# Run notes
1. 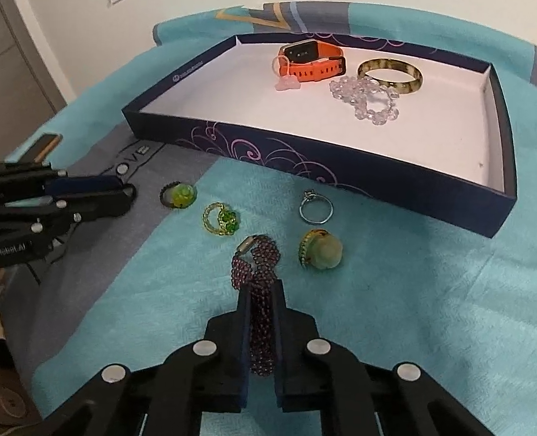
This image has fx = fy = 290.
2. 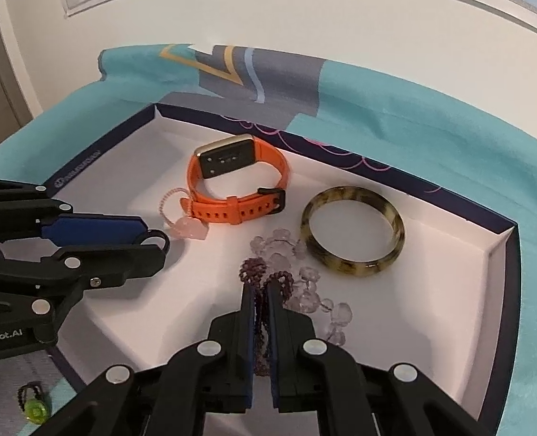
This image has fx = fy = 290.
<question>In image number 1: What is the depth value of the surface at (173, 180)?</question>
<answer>Somewhere near 7.8 in.</answer>
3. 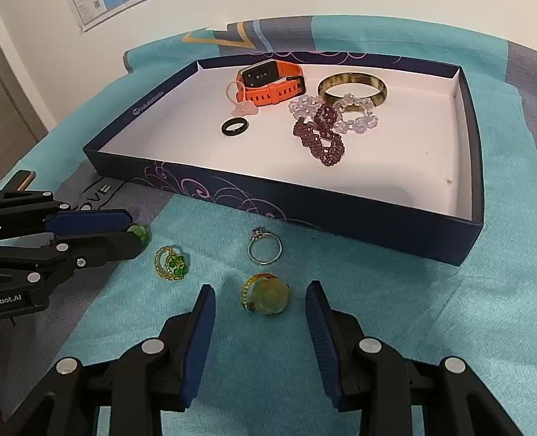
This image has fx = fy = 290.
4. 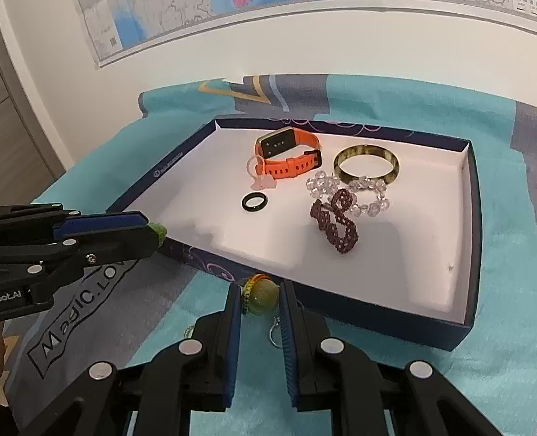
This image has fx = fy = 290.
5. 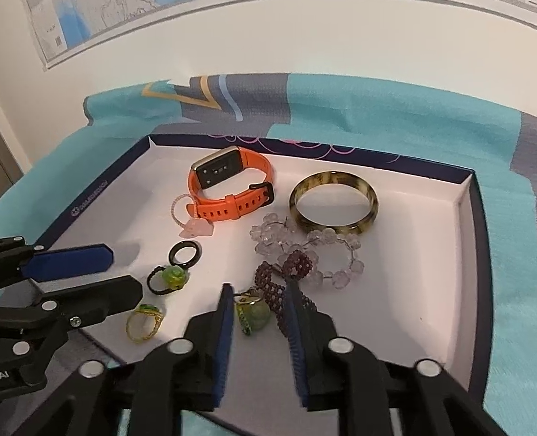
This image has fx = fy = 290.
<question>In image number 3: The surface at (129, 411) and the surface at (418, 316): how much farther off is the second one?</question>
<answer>Roughly 2.3 in farther from the camera.</answer>
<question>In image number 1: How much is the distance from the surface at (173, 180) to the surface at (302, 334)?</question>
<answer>roughly 6.0 in</answer>
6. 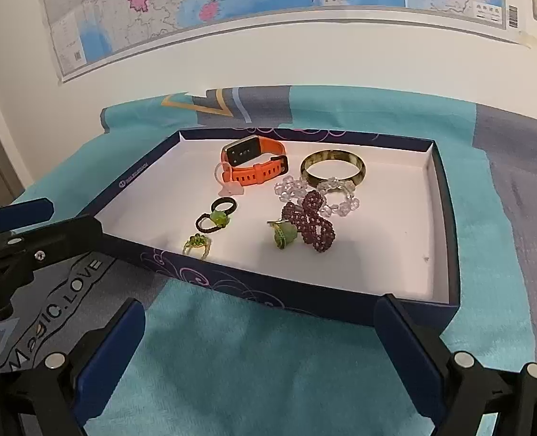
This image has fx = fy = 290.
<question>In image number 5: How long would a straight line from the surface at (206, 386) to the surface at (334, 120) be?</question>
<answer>That's roughly 11.2 in.</answer>
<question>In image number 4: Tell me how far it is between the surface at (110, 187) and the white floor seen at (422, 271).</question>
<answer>~14.5 in</answer>
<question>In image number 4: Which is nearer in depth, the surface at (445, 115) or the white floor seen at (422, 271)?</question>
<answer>The white floor seen at (422, 271) is nearer.</answer>
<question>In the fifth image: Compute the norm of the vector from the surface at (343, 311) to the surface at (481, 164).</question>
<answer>Estimated: 7.9 in.</answer>
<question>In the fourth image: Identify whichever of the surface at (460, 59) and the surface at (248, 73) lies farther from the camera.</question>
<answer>The surface at (248, 73) is further away.</answer>
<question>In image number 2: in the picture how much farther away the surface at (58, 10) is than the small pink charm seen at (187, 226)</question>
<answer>The surface at (58, 10) sits 10.4 in further back.</answer>
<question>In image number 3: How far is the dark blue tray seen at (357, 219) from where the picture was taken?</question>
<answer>Depth: 5.0 in.</answer>
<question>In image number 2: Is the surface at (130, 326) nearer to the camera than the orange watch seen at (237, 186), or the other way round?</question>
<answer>Looks like the surface at (130, 326).</answer>
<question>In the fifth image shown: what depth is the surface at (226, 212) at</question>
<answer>I'd estimate 7.9 in.</answer>
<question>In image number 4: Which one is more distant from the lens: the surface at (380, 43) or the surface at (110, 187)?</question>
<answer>The surface at (110, 187) is more distant.</answer>
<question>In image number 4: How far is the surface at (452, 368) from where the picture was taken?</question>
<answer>4.7 in or so.</answer>
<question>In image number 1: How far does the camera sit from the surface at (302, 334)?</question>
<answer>Roughly 3.4 in from the viewpoint.</answer>
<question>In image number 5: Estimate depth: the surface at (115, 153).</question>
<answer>Around 13.1 in.</answer>
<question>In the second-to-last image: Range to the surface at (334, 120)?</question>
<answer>Depth: 11.5 in.</answer>
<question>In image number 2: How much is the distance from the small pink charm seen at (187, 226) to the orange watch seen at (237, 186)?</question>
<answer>Around 1.9 in, point to point.</answer>
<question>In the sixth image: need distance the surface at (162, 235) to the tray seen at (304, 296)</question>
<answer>~5.6 in</answer>
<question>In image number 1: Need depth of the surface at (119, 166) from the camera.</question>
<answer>8.8 in from the camera.</answer>
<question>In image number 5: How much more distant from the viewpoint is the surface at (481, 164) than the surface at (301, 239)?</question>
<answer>Roughly 1.6 in.</answer>
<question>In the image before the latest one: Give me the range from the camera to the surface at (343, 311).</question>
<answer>About 5.7 in.</answer>
